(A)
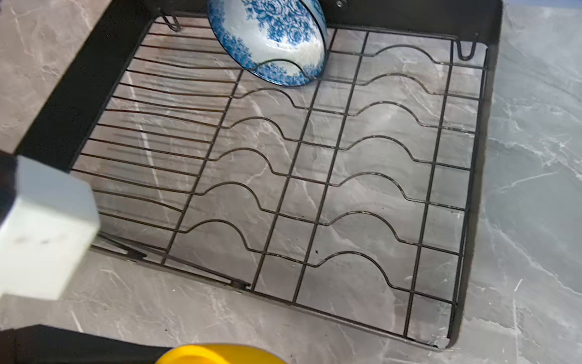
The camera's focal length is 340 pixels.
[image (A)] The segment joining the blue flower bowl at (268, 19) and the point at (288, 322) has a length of 11.3 inches.
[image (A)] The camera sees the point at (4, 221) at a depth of 3.9 inches.
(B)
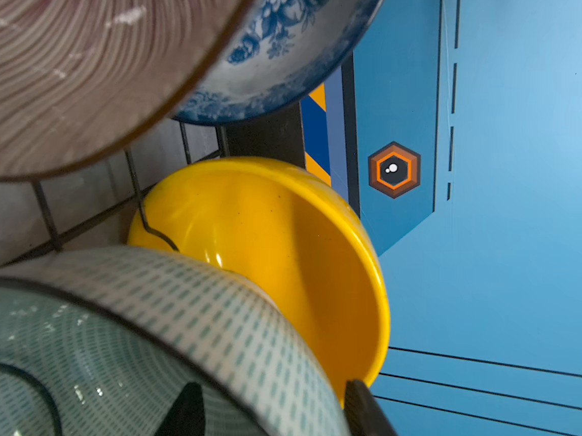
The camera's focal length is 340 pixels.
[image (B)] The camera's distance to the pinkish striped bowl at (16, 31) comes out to 3.0 inches.
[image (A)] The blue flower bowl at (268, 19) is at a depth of 14.9 inches.
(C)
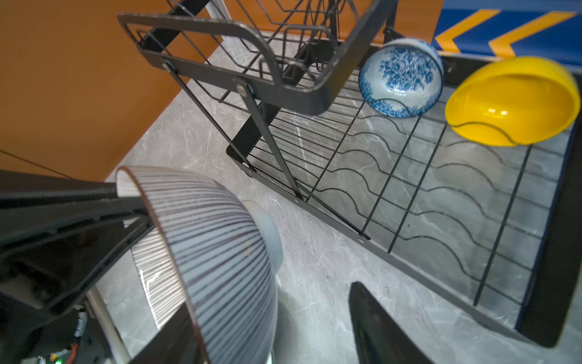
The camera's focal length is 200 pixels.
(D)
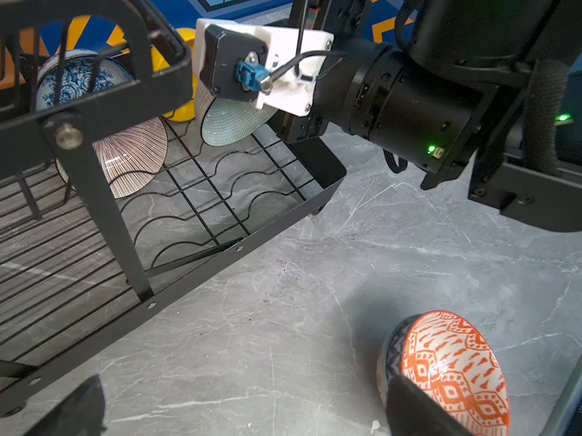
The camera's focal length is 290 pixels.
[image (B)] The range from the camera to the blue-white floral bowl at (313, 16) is 5.0 inches.
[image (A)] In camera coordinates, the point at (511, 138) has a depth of 11.6 inches.
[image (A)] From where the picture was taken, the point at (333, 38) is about 15.0 inches away.
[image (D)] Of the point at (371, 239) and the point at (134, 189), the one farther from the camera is the point at (371, 239).
